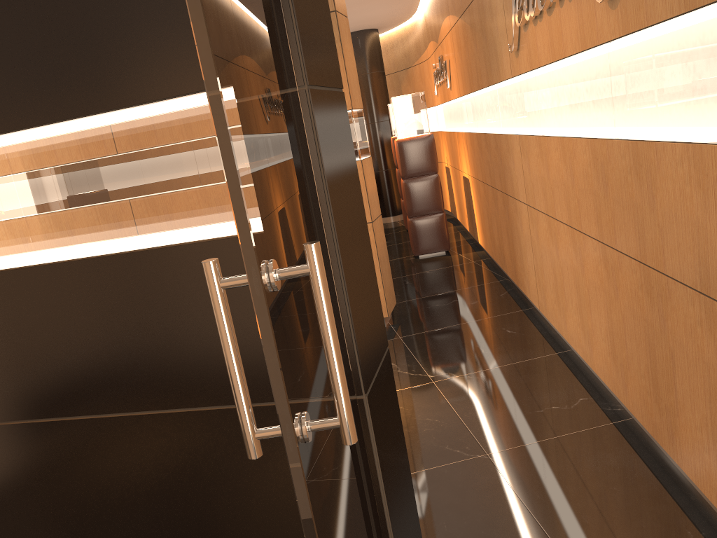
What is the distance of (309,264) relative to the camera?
2.92 feet

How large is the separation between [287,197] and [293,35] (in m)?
0.63

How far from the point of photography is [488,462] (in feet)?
10.0

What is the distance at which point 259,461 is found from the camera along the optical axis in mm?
1933

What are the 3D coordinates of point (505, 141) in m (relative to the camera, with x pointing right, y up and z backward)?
(1.19, 1.02, -5.00)

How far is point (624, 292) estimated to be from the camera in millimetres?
2886

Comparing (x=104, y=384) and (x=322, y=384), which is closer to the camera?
(x=322, y=384)

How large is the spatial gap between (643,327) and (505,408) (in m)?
1.09

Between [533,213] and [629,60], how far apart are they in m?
2.09

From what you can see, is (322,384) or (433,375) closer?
(322,384)

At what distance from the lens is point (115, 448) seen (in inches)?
80.2

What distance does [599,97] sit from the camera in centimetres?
280

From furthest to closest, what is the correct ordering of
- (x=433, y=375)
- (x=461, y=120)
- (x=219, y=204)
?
(x=461, y=120) > (x=433, y=375) > (x=219, y=204)

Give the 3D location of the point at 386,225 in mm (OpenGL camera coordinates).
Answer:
(488, 773, -10962)

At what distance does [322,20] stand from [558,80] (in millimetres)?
1963

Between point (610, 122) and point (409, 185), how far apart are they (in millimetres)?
4955

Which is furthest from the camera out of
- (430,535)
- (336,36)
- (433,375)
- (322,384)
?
(336,36)

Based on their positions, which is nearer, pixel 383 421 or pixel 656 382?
pixel 383 421

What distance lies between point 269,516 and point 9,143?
4.56ft

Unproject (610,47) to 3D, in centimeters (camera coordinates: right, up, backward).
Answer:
(105, 92, -259)

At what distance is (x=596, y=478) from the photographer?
9.11 ft

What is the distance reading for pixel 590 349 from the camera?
11.8 ft

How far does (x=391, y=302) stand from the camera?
548cm
